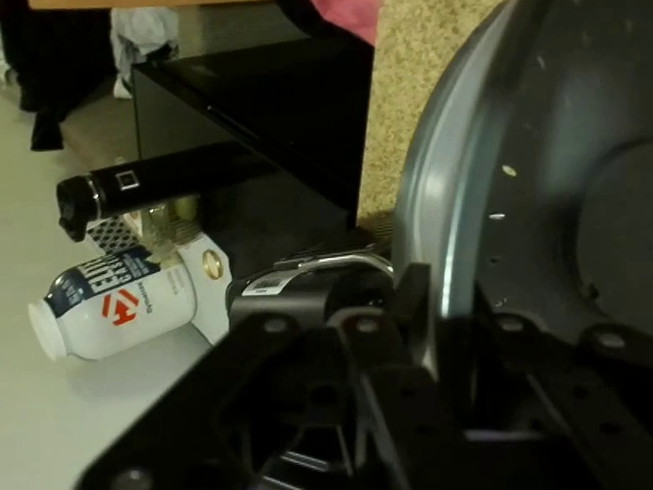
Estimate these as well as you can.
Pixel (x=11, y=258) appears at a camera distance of 146.1 cm.
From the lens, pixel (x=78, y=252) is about 149.6 cm away.
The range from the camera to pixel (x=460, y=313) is 13.7 cm.
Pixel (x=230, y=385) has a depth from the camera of 10.6 cm.
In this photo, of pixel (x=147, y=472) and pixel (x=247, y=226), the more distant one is pixel (x=247, y=226).
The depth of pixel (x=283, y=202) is 90.2 cm.
